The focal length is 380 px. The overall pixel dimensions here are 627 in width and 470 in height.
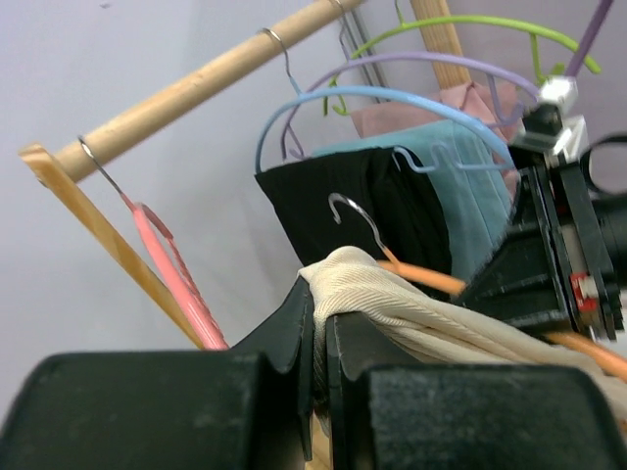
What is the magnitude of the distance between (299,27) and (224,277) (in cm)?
45.6

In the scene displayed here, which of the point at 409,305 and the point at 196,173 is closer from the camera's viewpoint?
the point at 409,305

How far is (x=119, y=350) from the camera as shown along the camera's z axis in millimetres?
638

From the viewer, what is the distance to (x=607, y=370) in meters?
0.197

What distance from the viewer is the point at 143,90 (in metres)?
0.594

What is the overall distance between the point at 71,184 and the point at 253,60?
0.213m

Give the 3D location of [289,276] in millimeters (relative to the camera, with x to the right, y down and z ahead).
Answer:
(-60, 85, 795)

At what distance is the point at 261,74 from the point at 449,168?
41.7cm

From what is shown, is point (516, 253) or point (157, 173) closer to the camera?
point (516, 253)

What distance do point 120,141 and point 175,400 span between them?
14.00 inches

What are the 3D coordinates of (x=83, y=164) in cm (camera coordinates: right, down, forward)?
(-19.7, -6.0, 31.8)

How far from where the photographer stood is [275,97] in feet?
2.347

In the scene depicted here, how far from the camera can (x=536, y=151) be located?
26.6 centimetres

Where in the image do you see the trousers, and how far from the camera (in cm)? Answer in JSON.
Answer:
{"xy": [402, 308], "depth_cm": 11.1}

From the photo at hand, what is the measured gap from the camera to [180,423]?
0.100 ft

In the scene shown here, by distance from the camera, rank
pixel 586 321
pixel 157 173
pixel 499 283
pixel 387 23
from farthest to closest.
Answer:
pixel 387 23, pixel 157 173, pixel 499 283, pixel 586 321

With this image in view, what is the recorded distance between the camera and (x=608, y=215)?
205 millimetres

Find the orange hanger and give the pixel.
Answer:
(423,277)

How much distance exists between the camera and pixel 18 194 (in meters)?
0.529
